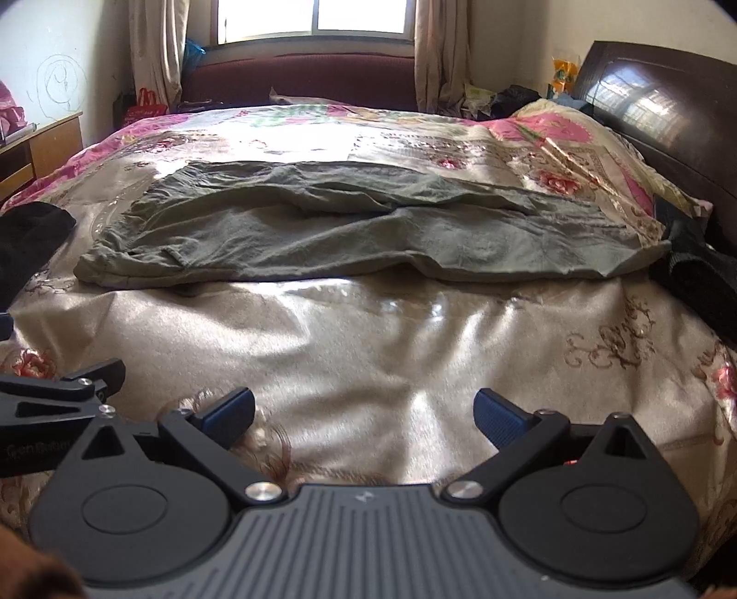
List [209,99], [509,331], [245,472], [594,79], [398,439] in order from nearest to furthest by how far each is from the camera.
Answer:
[245,472]
[398,439]
[509,331]
[594,79]
[209,99]

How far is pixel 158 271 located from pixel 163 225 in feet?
0.31

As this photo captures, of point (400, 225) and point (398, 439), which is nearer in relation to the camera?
point (398, 439)

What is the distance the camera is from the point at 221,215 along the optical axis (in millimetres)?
339

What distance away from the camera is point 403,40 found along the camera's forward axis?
1.78m

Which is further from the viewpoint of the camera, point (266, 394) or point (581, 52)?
point (581, 52)

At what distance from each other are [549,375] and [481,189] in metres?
0.39

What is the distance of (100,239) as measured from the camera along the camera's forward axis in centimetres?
31.6

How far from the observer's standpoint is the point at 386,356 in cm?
23.3

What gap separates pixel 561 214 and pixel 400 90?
6.079 feet

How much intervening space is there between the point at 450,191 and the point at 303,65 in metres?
2.00

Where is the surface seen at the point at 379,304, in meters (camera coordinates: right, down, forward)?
(0.014, -0.004, 0.273)

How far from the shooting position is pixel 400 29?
181.7 cm

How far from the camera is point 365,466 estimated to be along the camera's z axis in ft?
0.53

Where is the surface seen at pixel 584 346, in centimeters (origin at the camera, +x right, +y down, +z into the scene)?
(19.0, 3.2, 24.8)

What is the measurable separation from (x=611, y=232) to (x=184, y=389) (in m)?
0.59

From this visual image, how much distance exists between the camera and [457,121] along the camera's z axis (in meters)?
1.12

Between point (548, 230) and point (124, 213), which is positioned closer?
point (124, 213)

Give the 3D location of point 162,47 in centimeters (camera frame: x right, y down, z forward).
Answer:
(-133.9, -175.5, 149.4)

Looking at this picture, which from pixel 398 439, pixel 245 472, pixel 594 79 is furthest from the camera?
pixel 594 79

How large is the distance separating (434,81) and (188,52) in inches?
67.32

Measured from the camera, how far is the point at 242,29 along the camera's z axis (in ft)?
5.80

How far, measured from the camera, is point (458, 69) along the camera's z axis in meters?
1.76
